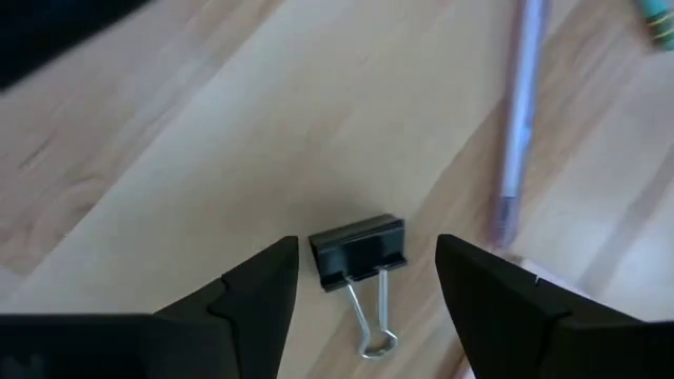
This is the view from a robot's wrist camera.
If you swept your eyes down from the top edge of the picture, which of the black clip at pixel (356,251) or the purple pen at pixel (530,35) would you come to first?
the purple pen
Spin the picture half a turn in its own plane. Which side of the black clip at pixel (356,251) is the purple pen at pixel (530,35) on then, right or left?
left
